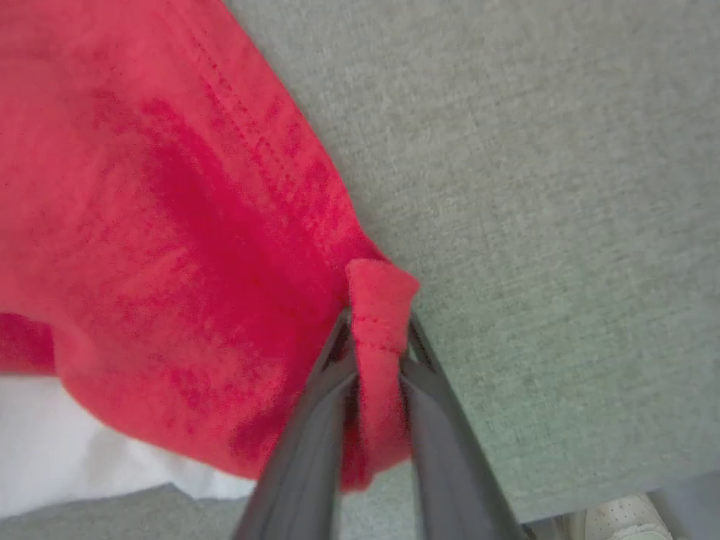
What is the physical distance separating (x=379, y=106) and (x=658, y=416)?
0.113m

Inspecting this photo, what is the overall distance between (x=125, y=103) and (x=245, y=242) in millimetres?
50

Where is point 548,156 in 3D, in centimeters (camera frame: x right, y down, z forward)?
(4.9, -2.9, 9.3)

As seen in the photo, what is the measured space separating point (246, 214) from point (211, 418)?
0.054 meters

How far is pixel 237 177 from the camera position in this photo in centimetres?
9.9

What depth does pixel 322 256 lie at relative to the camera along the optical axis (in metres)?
0.097

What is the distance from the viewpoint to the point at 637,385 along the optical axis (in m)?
0.093

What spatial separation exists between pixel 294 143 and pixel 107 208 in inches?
1.99

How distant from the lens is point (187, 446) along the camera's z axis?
9.9cm

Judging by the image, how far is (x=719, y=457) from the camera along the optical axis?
96 millimetres

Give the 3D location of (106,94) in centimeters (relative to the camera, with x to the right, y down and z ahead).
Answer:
(-6.9, -4.8, 10.1)

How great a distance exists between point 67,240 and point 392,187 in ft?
0.284

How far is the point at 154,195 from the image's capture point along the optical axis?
0.318 ft

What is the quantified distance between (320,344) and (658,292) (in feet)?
0.290

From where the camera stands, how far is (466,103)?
0.096 metres

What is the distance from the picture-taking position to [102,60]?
0.102m

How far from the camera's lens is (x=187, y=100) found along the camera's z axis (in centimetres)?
9.9

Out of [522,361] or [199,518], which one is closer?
[522,361]

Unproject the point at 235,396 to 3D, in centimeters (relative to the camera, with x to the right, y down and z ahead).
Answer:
(-3.2, 3.3, 9.7)

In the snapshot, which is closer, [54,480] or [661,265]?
[661,265]
